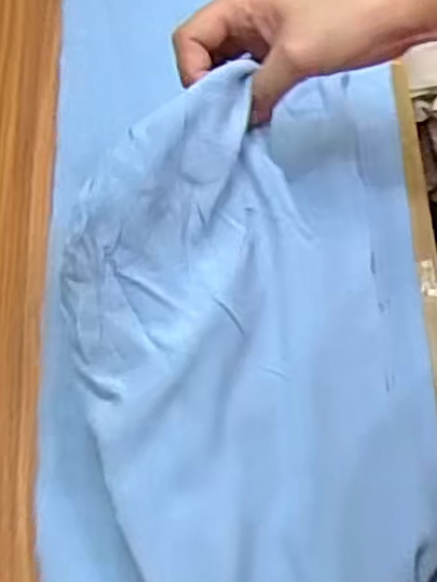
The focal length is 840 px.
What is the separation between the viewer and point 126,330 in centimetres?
39.6

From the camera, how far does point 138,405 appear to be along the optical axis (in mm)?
397

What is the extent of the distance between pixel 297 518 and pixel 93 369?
0.12 metres

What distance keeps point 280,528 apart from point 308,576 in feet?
0.08

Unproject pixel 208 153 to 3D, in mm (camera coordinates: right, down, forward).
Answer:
(-5, -66, 396)

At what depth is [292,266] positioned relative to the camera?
432 mm

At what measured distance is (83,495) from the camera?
1.442 ft

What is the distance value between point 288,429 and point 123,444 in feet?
0.27

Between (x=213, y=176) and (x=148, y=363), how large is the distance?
0.301 ft

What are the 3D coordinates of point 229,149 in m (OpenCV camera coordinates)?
(0.005, -0.069, 0.404)

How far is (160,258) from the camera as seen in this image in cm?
40.1

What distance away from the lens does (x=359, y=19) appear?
0.38 m

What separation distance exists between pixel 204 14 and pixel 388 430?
8.94 inches

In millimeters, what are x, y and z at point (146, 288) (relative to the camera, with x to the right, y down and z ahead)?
(-33, -2, 398)

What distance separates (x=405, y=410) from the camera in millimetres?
440

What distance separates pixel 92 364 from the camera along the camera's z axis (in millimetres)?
402

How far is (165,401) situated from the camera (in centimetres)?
39.6
